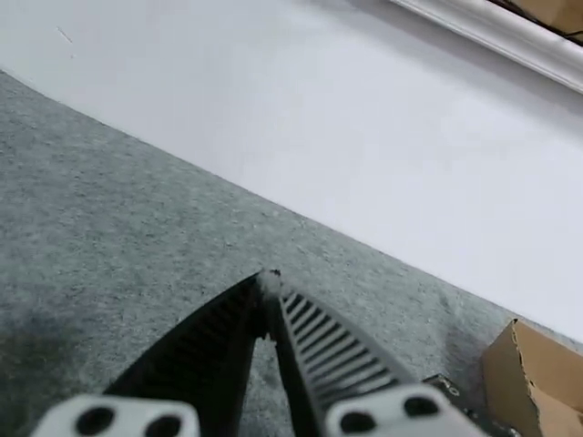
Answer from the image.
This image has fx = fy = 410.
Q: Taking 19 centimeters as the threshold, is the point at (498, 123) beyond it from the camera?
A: yes
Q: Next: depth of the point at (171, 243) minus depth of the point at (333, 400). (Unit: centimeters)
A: about 28.2 centimeters
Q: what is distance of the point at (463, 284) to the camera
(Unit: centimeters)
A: about 50.7 centimeters
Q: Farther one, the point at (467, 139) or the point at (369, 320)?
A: the point at (467, 139)
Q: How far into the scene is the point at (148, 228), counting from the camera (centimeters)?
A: about 36.6 centimeters
